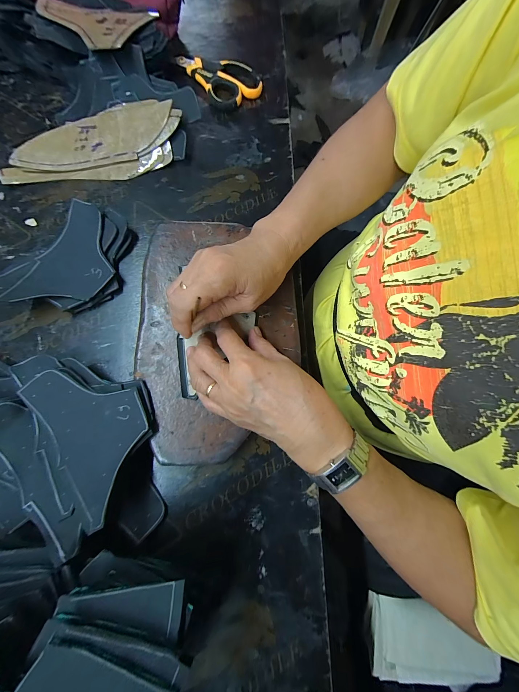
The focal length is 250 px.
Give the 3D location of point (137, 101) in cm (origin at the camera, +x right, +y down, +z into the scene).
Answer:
(-16.0, -32.2, 33.6)

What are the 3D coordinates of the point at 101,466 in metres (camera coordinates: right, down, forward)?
(-0.140, 0.107, 0.226)

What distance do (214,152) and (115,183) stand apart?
14.1cm

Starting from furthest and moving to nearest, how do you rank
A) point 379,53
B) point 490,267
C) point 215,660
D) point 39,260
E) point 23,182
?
point 379,53 > point 23,182 > point 39,260 > point 215,660 > point 490,267

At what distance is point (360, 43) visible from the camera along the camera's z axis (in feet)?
4.146

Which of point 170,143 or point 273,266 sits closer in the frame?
point 273,266

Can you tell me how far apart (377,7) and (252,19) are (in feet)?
4.424

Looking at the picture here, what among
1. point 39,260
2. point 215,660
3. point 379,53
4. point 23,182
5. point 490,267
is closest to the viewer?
point 490,267

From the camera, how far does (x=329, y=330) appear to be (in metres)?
0.318

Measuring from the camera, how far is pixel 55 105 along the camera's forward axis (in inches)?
14.18

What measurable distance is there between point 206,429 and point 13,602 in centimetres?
16.9

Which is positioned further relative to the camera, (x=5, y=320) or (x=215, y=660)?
(x=5, y=320)

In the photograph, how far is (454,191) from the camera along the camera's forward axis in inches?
6.54

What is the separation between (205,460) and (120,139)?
414mm

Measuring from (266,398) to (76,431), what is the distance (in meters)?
0.183

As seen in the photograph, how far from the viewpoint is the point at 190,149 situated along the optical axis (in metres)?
0.353

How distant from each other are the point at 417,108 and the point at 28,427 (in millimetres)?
448

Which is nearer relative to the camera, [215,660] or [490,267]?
[490,267]

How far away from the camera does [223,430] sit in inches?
10.12

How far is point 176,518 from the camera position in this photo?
254 mm

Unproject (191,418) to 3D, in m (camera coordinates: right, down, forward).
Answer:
(-0.069, 0.074, 0.259)

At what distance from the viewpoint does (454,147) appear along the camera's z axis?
0.537 ft

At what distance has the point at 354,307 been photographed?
27.0cm
